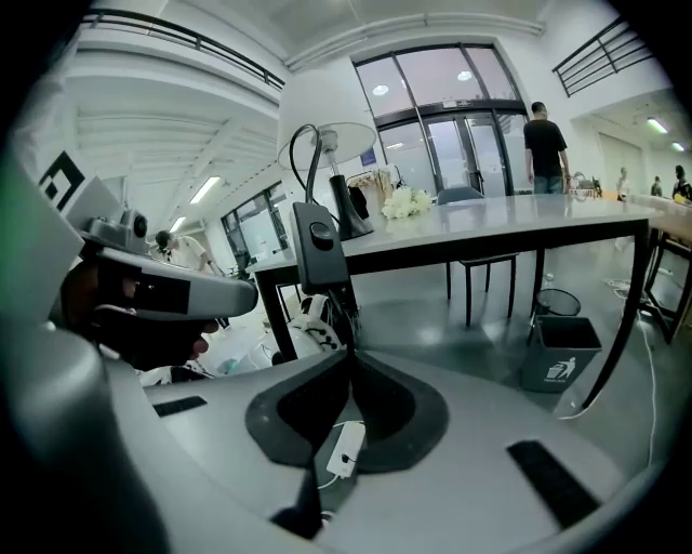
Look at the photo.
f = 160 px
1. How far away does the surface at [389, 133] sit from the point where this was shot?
around 2.81 metres
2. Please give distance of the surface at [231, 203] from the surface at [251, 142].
around 2.82 metres
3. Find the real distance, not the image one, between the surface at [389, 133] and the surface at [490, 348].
around 3.97 metres
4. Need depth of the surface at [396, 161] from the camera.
around 3.01 metres
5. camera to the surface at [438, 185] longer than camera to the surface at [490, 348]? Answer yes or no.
yes
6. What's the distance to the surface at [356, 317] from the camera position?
around 1.03 metres
